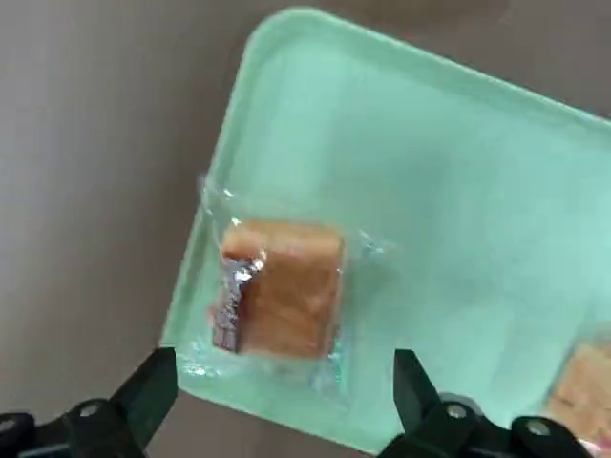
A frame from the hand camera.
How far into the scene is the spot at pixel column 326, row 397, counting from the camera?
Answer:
around 27.1 centimeters
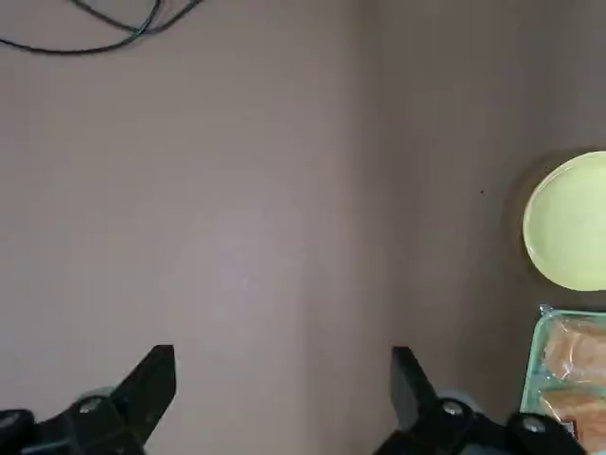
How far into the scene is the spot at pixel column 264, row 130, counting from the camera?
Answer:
around 49.3 centimeters
